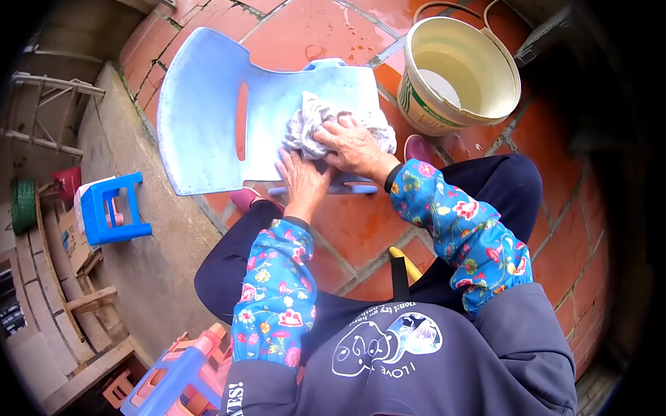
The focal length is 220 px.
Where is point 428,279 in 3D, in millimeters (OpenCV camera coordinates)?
(182, 133, 379)

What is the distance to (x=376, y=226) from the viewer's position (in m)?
0.737

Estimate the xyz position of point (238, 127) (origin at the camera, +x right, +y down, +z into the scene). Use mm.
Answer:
(-198, -174, 421)

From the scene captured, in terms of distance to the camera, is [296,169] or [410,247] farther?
[410,247]

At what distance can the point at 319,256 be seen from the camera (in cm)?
75.9

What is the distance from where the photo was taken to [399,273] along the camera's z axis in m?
0.433

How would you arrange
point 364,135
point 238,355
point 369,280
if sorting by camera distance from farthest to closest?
point 369,280
point 364,135
point 238,355

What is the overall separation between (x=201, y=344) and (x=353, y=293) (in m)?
0.610

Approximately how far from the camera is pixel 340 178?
0.458m

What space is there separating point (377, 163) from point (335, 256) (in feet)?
1.540

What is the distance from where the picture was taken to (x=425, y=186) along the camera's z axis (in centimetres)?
30.5

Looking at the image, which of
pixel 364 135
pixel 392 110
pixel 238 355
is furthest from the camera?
pixel 392 110

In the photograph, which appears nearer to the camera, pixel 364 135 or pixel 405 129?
pixel 364 135

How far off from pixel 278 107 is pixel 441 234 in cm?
43.3

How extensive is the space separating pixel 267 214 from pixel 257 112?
0.275 meters

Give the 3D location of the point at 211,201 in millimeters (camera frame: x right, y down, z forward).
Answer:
(-487, -30, 800)

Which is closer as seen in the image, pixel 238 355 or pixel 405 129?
pixel 238 355

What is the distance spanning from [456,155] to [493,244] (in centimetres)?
56.4

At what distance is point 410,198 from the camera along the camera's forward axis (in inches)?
12.76

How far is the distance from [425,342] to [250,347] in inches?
7.92

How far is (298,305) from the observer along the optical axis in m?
0.292

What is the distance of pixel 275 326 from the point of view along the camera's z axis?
256 mm

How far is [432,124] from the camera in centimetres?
53.1
